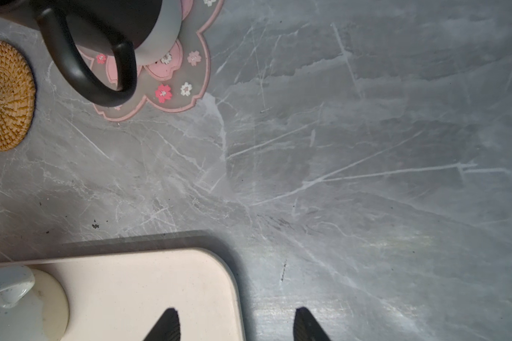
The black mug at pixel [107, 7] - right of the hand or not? no
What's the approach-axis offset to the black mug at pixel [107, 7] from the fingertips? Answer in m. approx. 0.099 meters
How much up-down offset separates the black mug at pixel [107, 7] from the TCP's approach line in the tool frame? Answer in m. up 0.104 meters
